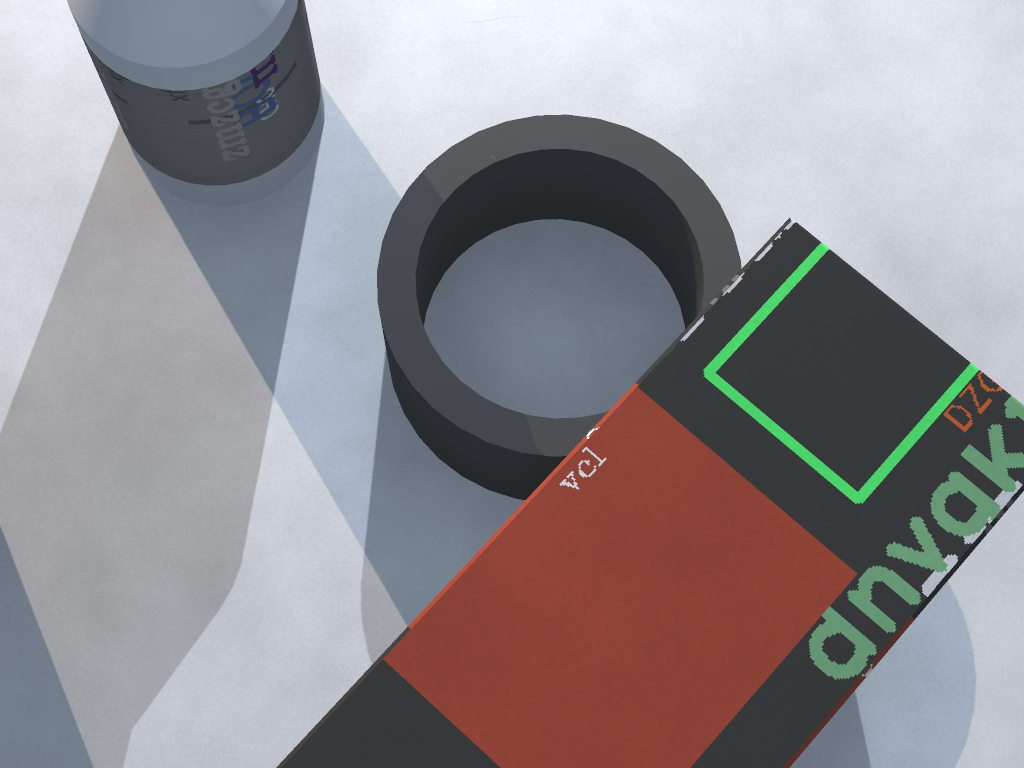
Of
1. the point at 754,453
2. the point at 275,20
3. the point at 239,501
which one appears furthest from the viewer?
the point at 239,501

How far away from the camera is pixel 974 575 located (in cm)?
50.6

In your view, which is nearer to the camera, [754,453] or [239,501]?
[754,453]

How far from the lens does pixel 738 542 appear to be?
0.300 metres

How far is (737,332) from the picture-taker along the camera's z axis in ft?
1.020

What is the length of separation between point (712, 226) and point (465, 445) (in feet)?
0.287

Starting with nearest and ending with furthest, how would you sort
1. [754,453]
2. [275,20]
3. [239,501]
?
1. [754,453]
2. [275,20]
3. [239,501]

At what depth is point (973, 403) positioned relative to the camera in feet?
1.008

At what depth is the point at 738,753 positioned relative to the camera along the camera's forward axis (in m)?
0.289

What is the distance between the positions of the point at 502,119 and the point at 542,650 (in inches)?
11.11

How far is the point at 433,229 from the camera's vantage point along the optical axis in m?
0.493

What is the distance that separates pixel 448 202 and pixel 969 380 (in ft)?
0.692

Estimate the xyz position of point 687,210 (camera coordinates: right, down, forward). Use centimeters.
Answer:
(4.7, -4.6, 48.7)

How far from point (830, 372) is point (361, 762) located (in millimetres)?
101

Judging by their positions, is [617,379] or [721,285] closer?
[721,285]

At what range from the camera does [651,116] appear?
1.801 ft

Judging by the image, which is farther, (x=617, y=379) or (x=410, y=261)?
(x=617, y=379)

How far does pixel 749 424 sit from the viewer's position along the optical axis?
0.306 metres

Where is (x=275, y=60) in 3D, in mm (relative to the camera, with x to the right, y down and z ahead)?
(-62, -84, 477)

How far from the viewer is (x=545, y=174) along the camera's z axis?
20.00 inches

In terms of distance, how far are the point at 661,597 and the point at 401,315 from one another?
0.642 ft

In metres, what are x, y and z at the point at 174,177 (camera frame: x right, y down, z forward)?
(-0.097, -0.059, 0.524)

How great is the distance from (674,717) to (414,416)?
0.727 ft
